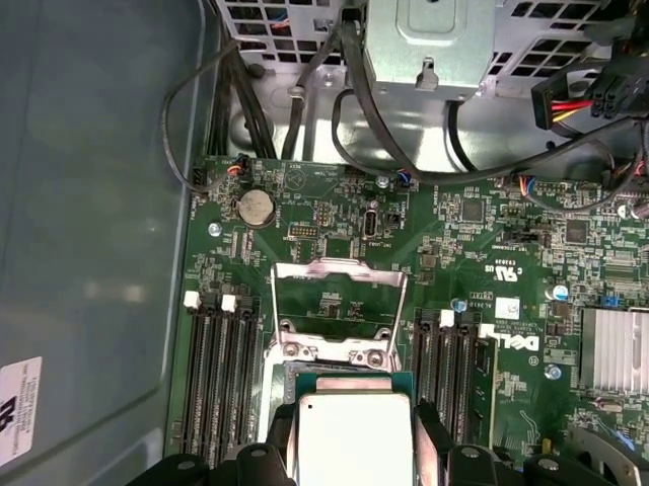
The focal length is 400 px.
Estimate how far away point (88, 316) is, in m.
0.154
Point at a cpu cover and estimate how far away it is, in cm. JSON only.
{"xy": [340, 271], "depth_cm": 22.3}
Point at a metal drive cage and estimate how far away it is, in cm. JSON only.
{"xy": [426, 42], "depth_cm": 15.1}
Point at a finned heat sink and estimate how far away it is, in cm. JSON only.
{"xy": [614, 349], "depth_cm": 20.9}
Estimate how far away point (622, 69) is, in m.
0.142
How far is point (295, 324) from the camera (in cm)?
22.7
